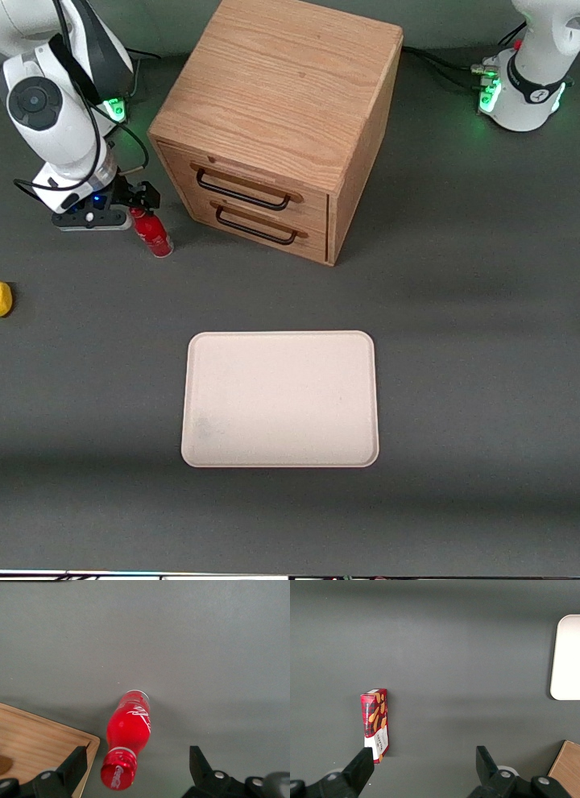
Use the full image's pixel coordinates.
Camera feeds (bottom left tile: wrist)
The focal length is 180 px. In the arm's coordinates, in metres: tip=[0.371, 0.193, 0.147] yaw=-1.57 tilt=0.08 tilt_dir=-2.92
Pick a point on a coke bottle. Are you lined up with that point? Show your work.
Coke bottle: pixel (128, 736)
Going straight down, the gripper lands at: (137, 730)
Gap right in the picture ~ -0.009 m
Gap up in the picture ~ -0.003 m
Picture right, in the arm's axes = (cos(yaw), sin(yaw)) = (cos(-1.57), sin(-1.57)) = (0.001, -1.000)
Picture up, in the arm's axes = (-sin(yaw), cos(yaw)) = (1.000, 0.001)
Move = gap right * picture right + gap up * picture up = -0.009 * (0.001, -1.000) + (-0.003) * (1.000, 0.001) = (-0.003, 0.009) m
Target = tip + move = (0.371, 0.193) + (-0.003, 0.009) = (0.368, 0.202) m
Distance to move = sqrt((-0.003)**2 + 0.009**2) = 0.009 m
Lined up (within 0.02 m)? 0.009 < 0.02, so yes
